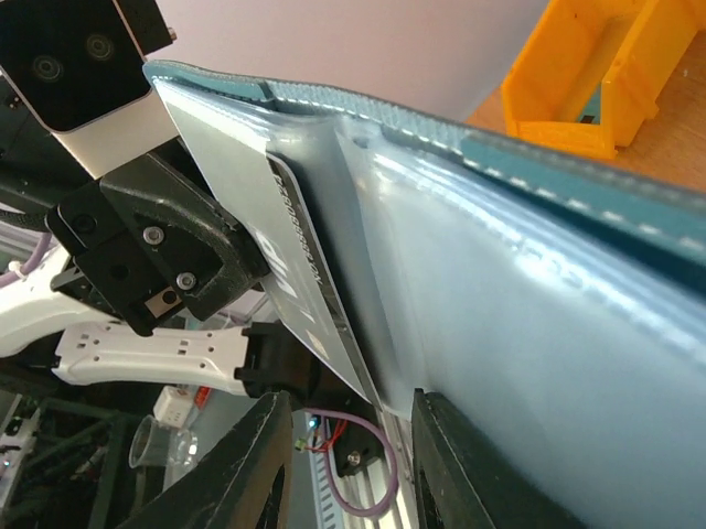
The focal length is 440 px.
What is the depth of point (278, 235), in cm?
9.2
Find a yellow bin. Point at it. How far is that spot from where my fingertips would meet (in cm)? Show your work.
Where the fingertips would meet: at (352, 414), depth ≈ 9.5 cm
Yellow bin: at (591, 71), depth ≈ 45.4 cm
Ahead = object depth - fingertip depth = 45.4 - 9.5 = 35.9 cm
Right of the fingertips ≈ 25.5 cm
Down from the fingertips ≈ -23.5 cm
Distance = √(ahead² + right² + down²) = √(35.9² + 25.5² + (-23.5)²) = 49.9 cm
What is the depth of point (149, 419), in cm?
79.8
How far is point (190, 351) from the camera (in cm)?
45.0
